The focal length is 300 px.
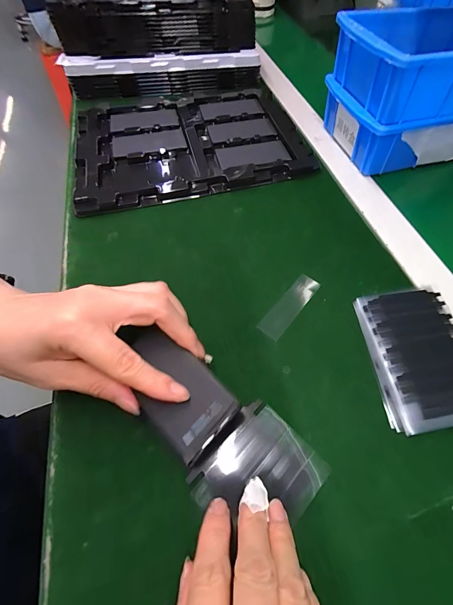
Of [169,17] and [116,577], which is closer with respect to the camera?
[116,577]

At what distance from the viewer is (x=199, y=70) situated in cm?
43.8

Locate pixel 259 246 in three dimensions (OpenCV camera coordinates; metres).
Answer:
(0.037, -0.059, 0.297)

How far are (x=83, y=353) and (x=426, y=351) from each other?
0.23 m

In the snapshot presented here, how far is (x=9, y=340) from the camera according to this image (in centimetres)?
20.0

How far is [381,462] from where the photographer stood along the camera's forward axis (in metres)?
0.19

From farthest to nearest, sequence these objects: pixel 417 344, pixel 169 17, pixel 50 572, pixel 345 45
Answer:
1. pixel 169 17
2. pixel 345 45
3. pixel 417 344
4. pixel 50 572

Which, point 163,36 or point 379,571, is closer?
point 379,571

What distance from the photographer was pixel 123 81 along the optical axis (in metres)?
0.45

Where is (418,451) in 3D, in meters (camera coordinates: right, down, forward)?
(0.128, 0.097, 0.192)

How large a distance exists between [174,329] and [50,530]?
4.99 inches

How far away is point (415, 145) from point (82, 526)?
437mm

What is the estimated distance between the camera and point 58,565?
0.20 metres

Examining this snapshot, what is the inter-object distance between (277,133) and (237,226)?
17.7 centimetres

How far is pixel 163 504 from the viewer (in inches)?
7.88

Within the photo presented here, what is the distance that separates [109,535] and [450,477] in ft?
0.68

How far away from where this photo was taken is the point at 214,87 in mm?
462

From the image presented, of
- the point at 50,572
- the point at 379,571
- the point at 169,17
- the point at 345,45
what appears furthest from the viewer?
the point at 169,17

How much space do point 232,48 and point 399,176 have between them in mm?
327

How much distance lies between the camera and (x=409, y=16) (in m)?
0.29

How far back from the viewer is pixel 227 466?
0.20 metres

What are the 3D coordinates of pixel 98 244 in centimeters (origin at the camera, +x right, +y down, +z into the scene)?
(-12.0, -6.1, 31.3)

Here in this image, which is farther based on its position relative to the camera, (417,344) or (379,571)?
(417,344)
